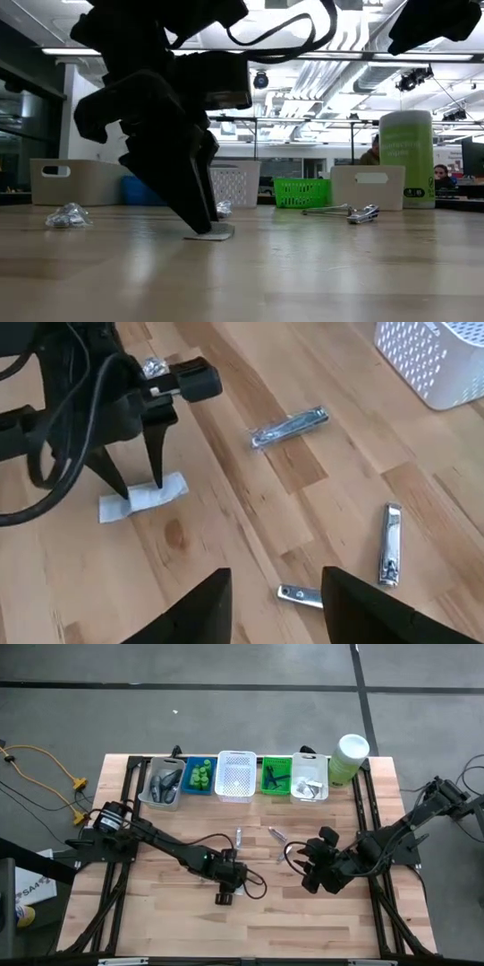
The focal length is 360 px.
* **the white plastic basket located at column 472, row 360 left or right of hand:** right
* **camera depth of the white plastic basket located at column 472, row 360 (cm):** 30.1
